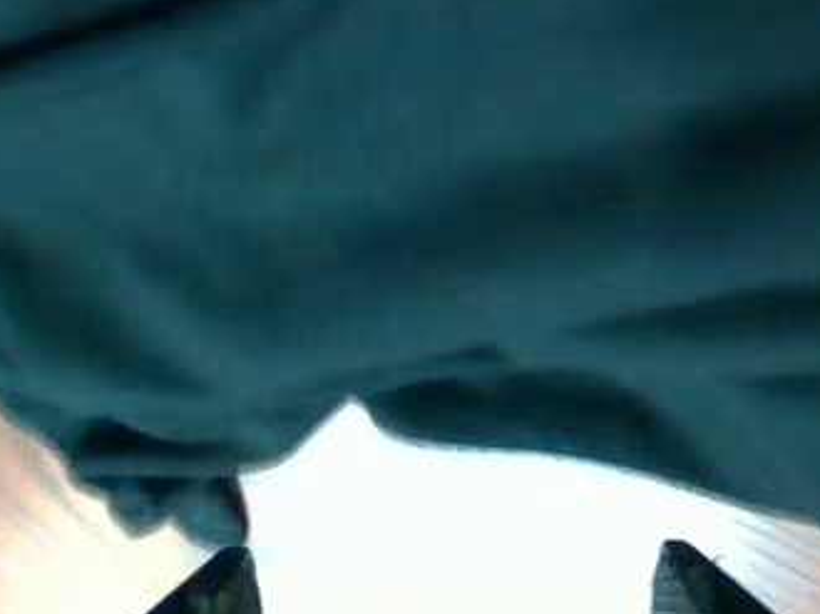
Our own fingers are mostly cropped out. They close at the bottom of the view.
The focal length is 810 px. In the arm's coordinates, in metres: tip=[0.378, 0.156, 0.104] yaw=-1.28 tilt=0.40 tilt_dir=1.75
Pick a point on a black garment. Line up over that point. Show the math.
Black garment: pixel (709, 177)
Spot straight below the gripper: (611, 338)
Offset right in the image ≈ 0.016 m
Offset up in the image ≈ 0.036 m
Image right, in the arm's axes = (cos(yaw), sin(yaw)) = (cos(-1.28), sin(-1.28)) = (0.287, -0.958)
Image up, in the arm's axes = (-sin(yaw), cos(yaw)) = (0.958, 0.287)
Move = offset right · image right + offset up · image up = 0.016 · (0.287, -0.958) + 0.036 · (0.958, 0.287) = (0.039, -0.005) m
Target = tip + move = (0.378, 0.156) + (0.039, -0.005) = (0.417, 0.151) m
Distance to move = √(0.039² + (-0.005)²) = 0.039 m
Lined up already (within 0.02 m)? 0.039 ≥ 0.02, so no
